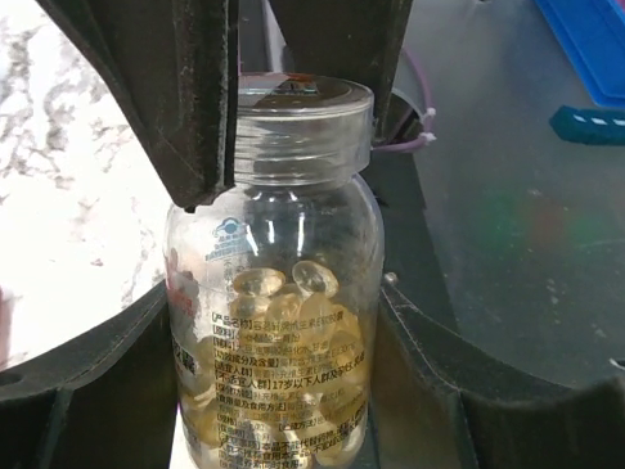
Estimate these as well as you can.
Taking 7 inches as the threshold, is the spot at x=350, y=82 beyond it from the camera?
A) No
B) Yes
A
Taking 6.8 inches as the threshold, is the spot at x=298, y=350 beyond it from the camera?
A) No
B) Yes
A
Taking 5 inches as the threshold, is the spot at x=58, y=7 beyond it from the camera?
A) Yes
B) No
B
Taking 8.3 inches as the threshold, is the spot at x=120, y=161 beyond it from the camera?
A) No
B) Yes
B
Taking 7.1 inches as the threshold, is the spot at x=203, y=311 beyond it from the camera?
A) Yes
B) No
B
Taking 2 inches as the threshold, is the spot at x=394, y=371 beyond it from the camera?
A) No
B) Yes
B
